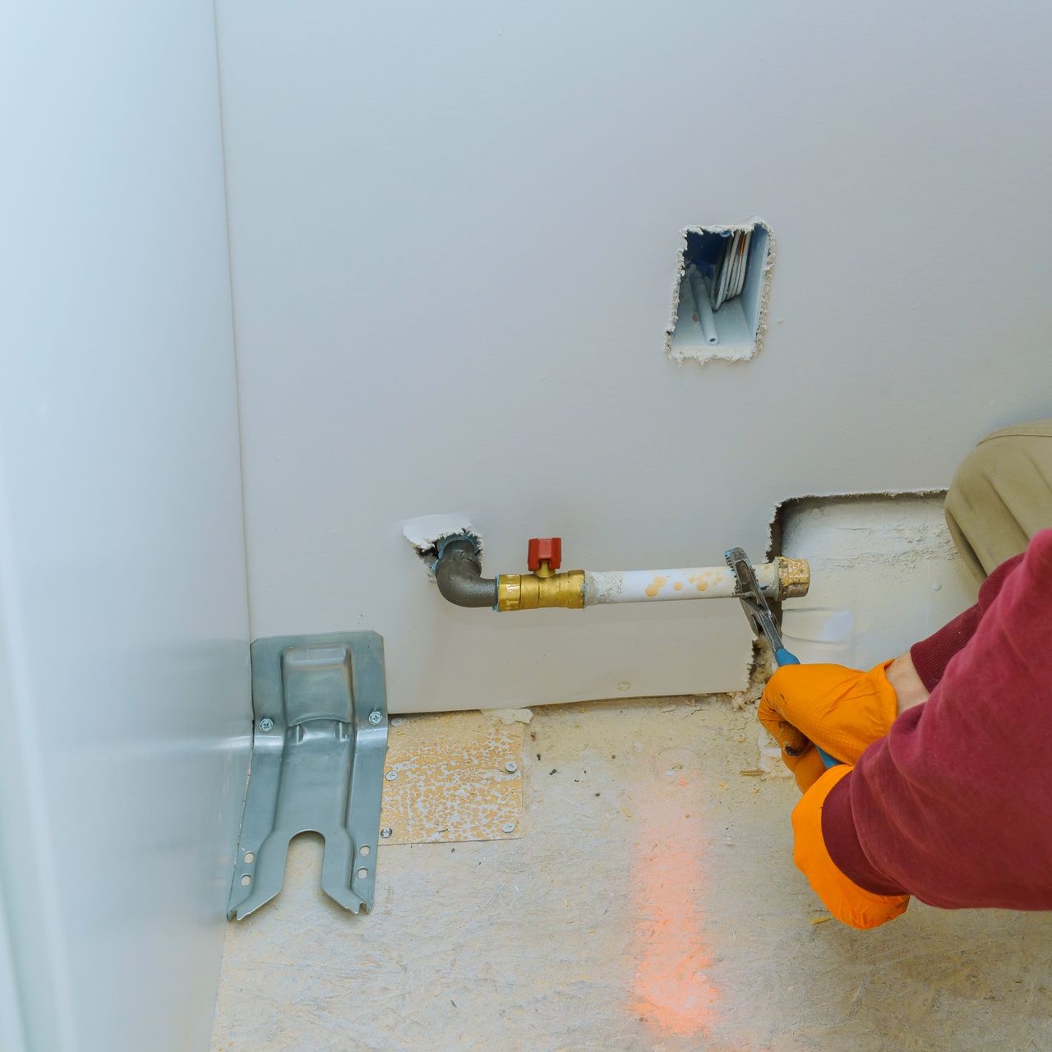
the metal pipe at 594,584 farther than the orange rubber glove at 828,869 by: 22 cm
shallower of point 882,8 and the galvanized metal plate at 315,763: Point 882,8
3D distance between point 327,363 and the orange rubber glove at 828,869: 57 cm
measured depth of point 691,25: 115 cm
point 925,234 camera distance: 127 cm
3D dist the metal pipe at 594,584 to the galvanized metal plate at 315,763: 31 cm
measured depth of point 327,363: 123 cm
